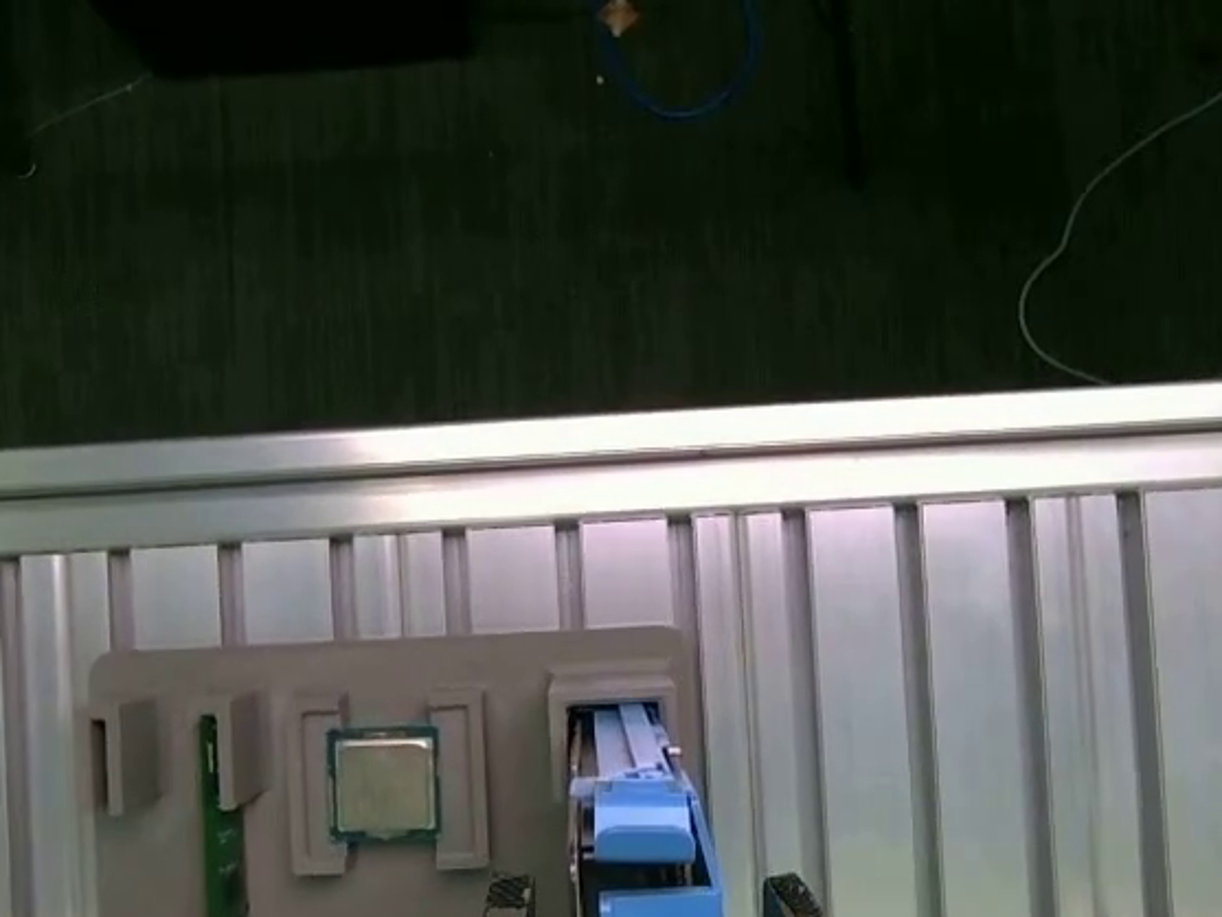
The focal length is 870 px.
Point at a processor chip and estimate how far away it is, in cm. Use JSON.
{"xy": [382, 784], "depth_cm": 28.1}
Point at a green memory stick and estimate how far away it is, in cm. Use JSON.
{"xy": [227, 880], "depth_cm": 27.8}
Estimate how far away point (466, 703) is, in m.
0.284
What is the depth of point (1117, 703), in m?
0.301
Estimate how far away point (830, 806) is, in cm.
30.0
